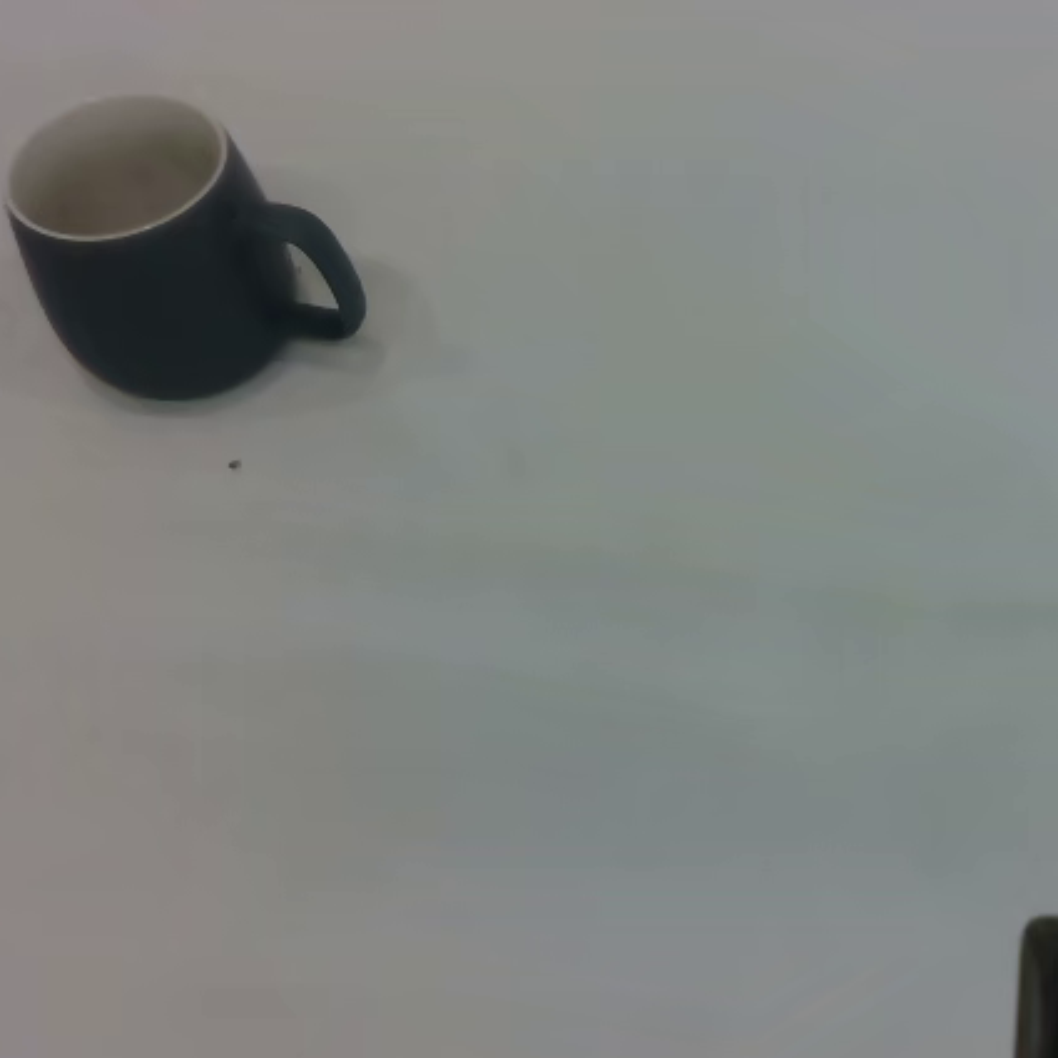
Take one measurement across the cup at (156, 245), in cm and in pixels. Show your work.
Actual size ≈ 8.8 cm
Edges: (40, 295), (265, 200)
Size in pixels = √((265 − 40)² + (295 − 200)²) = 244 px
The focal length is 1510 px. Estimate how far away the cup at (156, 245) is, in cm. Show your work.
Distance = focal length × actual size ÷ size in pixels = 1510 × 8.8 ÷ 244 = 54.5 cm
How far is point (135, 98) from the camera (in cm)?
56.9
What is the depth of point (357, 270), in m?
0.644
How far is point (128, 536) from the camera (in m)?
0.571
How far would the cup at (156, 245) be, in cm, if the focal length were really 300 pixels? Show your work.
Distance = focal length × actual size ÷ size in pixels = 300 × 8.8 ÷ 244 = 10.8 cm
